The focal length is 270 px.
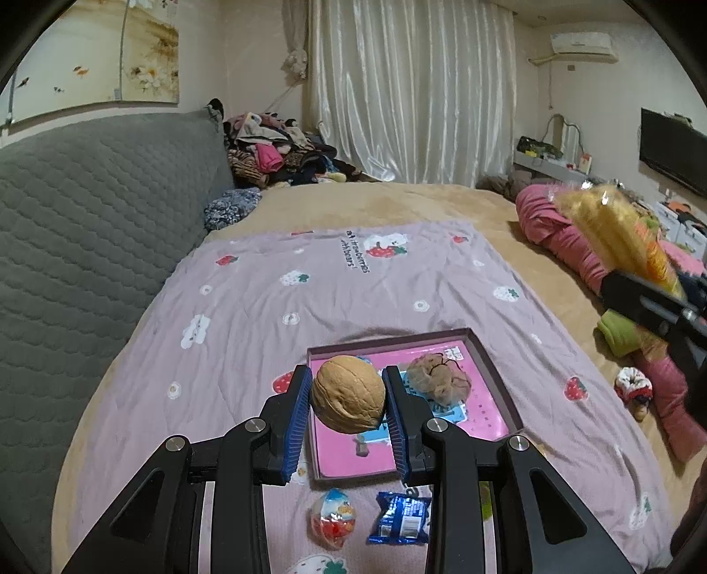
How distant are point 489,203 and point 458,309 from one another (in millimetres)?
994

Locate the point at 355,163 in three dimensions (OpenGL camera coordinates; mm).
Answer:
(51, 1223, -2177)

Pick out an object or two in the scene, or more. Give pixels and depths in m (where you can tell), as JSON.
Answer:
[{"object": "pink box tray", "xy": [504, 397], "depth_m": 0.368}, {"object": "brown scrunchie", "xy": [438, 380], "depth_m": 0.381}, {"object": "grey headboard", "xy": [89, 212]}, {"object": "lilac strawberry blanket", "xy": [264, 318], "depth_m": 0.545}, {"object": "walnut", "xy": [348, 394], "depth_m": 0.099}, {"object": "blue snack packet", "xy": [401, 517], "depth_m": 0.243}]

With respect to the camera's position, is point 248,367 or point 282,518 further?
point 248,367

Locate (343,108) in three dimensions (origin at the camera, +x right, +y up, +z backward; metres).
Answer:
(-0.049, 1.678, -1.932)

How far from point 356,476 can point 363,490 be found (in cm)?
3.6

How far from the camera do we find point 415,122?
6.890 ft

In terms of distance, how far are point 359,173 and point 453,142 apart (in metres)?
1.138

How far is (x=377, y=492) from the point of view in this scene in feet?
0.951

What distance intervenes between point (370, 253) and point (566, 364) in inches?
22.63

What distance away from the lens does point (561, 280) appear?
0.657m

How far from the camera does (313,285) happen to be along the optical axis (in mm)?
631

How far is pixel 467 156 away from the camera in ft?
7.751

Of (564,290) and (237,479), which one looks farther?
(564,290)

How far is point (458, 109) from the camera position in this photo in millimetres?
2038

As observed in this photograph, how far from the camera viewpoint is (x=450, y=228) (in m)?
0.900

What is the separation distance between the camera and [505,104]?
2.005 meters

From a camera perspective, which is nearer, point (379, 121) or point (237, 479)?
point (237, 479)
